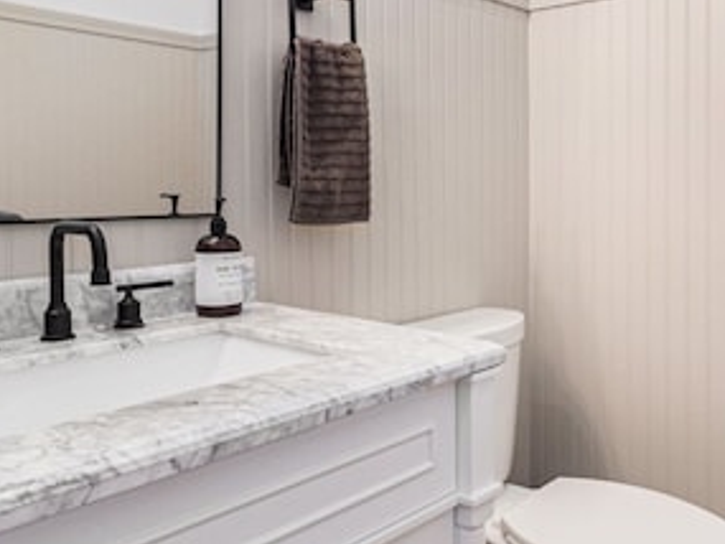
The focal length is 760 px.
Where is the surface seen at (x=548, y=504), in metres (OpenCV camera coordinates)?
(0.40, 0.49, 1.66)

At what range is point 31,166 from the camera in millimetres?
1226

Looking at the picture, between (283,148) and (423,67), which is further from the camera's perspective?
(423,67)

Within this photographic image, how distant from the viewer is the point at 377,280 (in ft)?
5.79

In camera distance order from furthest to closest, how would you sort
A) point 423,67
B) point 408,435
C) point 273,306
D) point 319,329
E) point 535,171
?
point 535,171, point 423,67, point 273,306, point 319,329, point 408,435

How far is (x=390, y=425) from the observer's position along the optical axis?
101 centimetres

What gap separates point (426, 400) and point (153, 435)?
407 mm

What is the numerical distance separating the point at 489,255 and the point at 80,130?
1.15 metres

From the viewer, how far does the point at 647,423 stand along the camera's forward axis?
199 centimetres

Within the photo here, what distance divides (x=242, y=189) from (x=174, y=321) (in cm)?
30

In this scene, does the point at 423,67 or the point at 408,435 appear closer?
the point at 408,435

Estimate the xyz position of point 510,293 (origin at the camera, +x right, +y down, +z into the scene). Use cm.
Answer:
(42, 6, 215)

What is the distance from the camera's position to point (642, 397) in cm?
199

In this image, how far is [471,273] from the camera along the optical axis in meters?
2.01

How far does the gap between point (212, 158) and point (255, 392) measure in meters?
0.65

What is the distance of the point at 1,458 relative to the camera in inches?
28.1

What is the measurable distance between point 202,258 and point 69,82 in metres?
0.35

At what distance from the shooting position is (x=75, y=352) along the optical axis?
1136 mm

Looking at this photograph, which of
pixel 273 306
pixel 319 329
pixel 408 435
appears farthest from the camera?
pixel 273 306

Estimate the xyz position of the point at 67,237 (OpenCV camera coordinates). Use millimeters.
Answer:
(-462, -62, 1268)

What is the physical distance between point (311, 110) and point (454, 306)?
71 cm

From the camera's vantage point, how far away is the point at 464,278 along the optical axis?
1992mm

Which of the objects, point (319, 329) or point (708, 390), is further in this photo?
point (708, 390)
